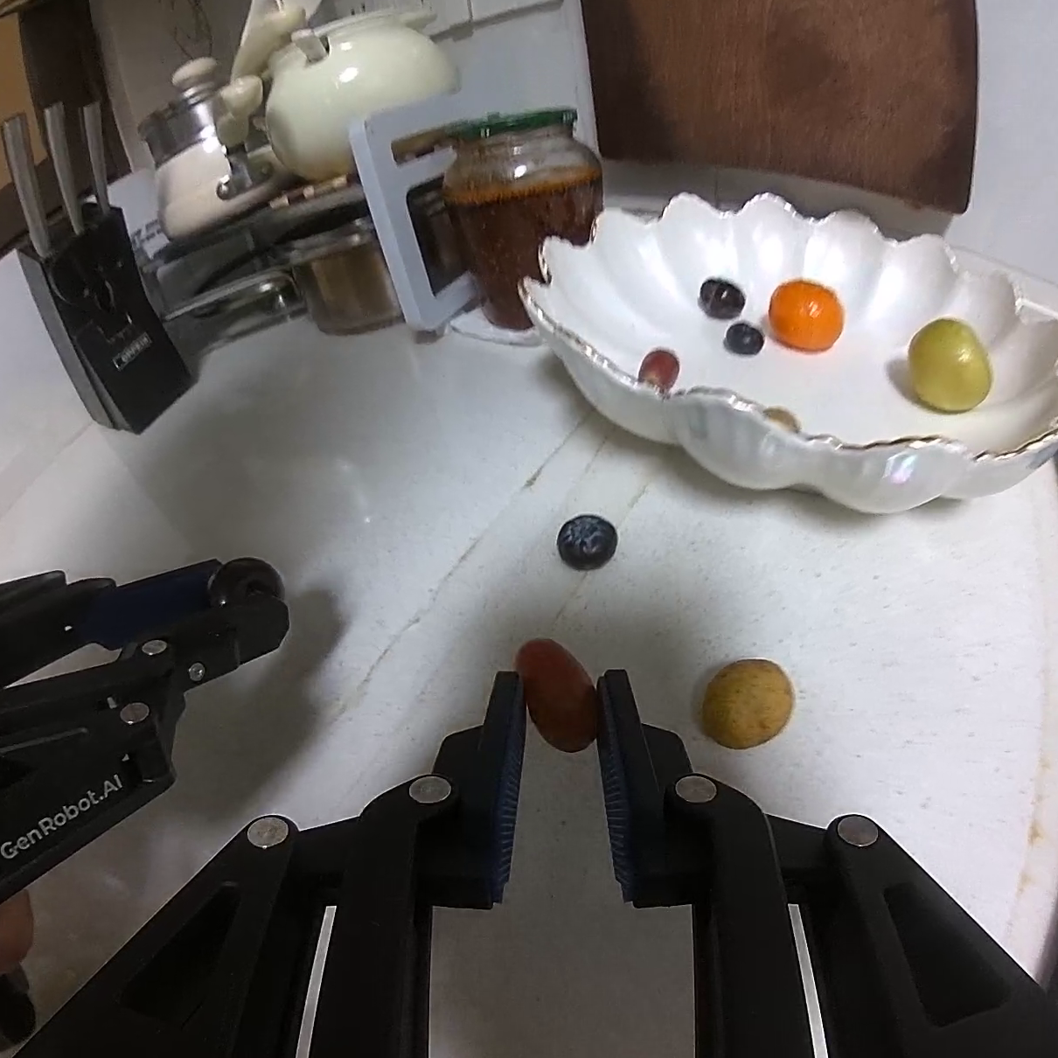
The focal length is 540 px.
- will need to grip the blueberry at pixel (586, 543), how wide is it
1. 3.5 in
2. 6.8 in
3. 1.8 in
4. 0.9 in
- 4
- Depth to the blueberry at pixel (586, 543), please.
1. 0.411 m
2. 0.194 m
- 2
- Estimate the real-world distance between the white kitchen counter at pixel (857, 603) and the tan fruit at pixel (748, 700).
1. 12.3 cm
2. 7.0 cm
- 2
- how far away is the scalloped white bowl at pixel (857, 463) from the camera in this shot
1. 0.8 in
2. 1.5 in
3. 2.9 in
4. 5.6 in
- 4
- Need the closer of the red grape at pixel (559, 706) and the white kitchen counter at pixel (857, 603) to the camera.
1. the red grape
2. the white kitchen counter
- 1
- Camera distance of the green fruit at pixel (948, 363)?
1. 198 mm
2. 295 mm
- 1
